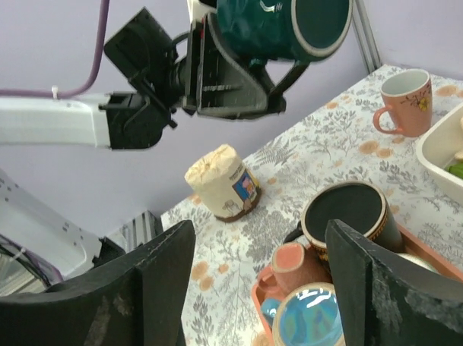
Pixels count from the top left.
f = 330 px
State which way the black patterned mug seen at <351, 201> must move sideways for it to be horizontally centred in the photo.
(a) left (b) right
a
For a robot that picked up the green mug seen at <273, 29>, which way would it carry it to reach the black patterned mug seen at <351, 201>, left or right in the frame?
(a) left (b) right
b
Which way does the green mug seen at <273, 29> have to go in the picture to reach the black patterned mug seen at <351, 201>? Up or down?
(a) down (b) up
a
